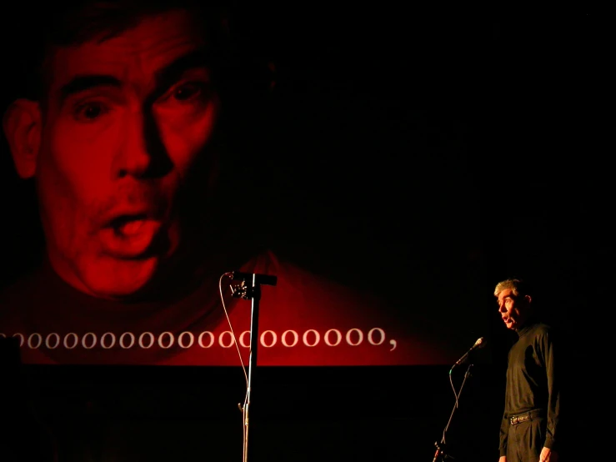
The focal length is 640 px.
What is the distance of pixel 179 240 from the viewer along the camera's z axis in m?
3.81

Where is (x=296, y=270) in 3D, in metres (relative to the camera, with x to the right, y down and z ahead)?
(-0.07, 0.23, 3.71)

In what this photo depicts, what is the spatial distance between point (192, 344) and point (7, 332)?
1159 mm

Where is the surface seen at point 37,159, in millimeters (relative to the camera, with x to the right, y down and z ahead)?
(-1711, -450, 4051)

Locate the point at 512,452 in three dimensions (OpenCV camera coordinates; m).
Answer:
(0.86, 0.93, 2.71)

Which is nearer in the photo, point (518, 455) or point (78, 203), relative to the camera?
point (518, 455)

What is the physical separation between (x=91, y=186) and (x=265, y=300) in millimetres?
1280

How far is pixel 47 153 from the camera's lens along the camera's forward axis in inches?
159

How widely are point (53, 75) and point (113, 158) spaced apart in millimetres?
741

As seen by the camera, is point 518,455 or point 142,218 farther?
point 142,218

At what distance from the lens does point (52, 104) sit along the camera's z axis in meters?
4.07

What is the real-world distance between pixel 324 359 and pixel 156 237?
4.03ft

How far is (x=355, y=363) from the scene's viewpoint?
3584mm

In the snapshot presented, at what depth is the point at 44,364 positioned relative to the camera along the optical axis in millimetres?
3752

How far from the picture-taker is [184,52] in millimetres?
3982

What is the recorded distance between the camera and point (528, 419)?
2.64m

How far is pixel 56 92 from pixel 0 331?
1.52 m

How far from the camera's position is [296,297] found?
3.69 m

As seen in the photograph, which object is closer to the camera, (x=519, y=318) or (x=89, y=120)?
(x=519, y=318)

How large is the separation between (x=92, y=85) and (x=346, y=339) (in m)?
2.22

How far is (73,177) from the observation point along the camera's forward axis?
395 cm
